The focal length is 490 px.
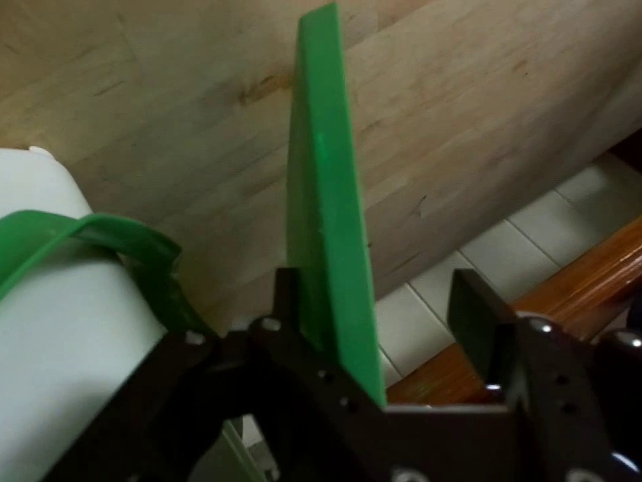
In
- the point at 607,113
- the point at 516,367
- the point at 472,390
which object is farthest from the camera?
the point at 607,113

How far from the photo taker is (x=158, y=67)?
0.23 metres

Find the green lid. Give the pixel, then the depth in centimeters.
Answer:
(339, 221), 12.6 centimeters

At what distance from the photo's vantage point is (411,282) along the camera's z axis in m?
0.64

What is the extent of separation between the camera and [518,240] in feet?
2.19

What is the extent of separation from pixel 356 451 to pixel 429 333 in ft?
1.84

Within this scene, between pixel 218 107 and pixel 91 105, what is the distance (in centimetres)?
6.6

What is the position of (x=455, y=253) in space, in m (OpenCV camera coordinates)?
(0.174, 0.016, 0.652)

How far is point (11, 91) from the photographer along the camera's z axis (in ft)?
0.65

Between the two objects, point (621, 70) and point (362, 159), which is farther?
point (621, 70)

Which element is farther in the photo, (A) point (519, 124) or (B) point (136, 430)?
(A) point (519, 124)

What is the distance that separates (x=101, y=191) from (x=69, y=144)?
36 millimetres

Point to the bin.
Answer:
(53, 374)

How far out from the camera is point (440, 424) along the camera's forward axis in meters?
0.10

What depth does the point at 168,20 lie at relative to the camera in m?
0.21

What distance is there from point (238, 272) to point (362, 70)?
0.18 metres

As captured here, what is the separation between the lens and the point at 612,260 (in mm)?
432

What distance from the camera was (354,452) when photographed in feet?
0.24

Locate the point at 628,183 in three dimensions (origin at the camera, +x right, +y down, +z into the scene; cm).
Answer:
(41.2, -7.7, 69.3)
